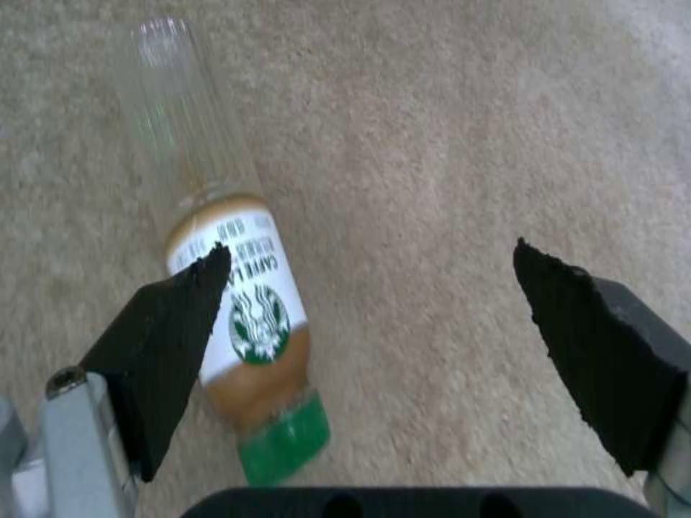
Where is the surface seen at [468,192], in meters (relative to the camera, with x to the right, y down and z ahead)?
(0.092, -0.036, 0.262)

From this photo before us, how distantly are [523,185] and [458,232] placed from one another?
0.269 ft

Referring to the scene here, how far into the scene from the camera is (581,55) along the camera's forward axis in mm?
382

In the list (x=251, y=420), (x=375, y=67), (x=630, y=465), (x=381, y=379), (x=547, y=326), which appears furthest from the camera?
(x=375, y=67)

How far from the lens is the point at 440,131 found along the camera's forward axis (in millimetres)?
270

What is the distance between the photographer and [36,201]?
0.534ft

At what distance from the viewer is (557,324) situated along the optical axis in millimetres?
103

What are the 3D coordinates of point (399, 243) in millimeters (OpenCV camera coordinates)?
(35, -7, 227)

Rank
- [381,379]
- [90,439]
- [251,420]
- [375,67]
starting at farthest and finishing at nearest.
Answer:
[375,67] > [381,379] > [251,420] > [90,439]

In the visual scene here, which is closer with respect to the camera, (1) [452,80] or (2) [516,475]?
(2) [516,475]

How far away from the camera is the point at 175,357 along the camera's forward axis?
0.084m

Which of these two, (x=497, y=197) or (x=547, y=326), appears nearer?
(x=547, y=326)

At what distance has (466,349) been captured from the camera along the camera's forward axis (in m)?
0.221

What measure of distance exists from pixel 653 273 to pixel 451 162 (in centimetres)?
21.4

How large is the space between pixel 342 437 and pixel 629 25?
0.535 m

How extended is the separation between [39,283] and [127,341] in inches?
4.77

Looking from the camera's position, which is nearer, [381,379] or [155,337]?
[155,337]

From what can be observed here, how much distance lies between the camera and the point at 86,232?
0.166m

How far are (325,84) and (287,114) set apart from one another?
0.037m

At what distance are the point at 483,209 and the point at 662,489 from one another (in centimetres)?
20.1

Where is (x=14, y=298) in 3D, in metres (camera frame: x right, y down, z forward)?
(-0.143, 0.014, 0.150)

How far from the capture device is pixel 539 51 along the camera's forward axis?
1.158ft

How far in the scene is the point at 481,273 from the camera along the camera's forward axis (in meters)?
0.243
